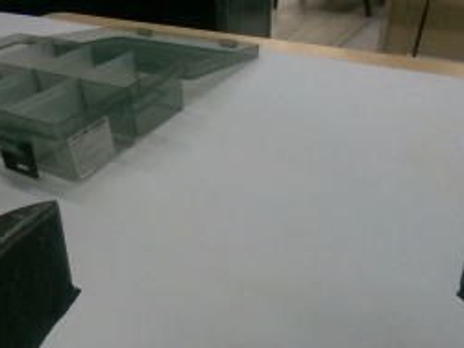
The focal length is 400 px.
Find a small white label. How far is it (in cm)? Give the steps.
Pixel: (91, 143)
Edges: (83, 130), (102, 163)
Apparent span = √((102 − 83)² + (163 − 130)²) = 38 px
Physical span ≈ 2.5 cm
Distance from the camera = focal length × physical span / apparent span = 400 × 2.5 / 38 = 26.3 cm
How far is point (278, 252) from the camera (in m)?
0.21
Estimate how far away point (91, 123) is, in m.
0.25
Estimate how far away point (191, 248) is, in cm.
21.1
